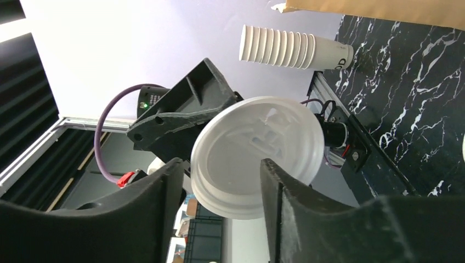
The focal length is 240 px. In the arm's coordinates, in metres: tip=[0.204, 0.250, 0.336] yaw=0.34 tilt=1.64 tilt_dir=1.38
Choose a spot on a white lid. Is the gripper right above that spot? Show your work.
White lid: at (267, 128)
Where the gripper would land: (220, 161)
Gap right in the image ≈ 0.019 m
Gap up in the image ≈ 0.021 m
Image right, in the arm's axes = (cos(yaw), sin(yaw)) = (cos(0.34), sin(0.34)) = (0.943, 0.333)
Image up, in the arm's axes = (-sin(yaw), cos(yaw)) = (-0.333, 0.943)
Move = gap right · image right + gap up · image up = 0.019 · (0.943, 0.333) + 0.021 · (-0.333, 0.943) = (0.011, 0.026) m
Goal = tip + move = (0.204, 0.250) + (0.011, 0.026) = (0.215, 0.276) m
Length of the move = √(0.011² + 0.026²) = 0.028 m
Lined up (within 0.02 m)? 0.028 ≥ 0.02, so no
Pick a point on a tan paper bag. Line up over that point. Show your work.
Tan paper bag: at (441, 13)
Where the gripper would land: (220, 161)
Gap right in the image ≈ 0.129 m
Gap up in the image ≈ 0.125 m
Image right, in the arm's axes = (cos(yaw), sin(yaw)) = (cos(0.34), sin(0.34)) = (0.943, 0.333)
Image up, in the arm's axes = (-sin(yaw), cos(yaw)) = (-0.333, 0.943)
Move = gap right · image right + gap up · image up = 0.129 · (0.943, 0.333) + 0.125 · (-0.333, 0.943) = (0.080, 0.161) m
Goal = tip + move = (0.204, 0.250) + (0.080, 0.161) = (0.284, 0.411) m
Length of the move = √(0.080² + 0.161²) = 0.180 m
Already lined up (within 0.02 m)? 0.180 ≥ 0.02, so no
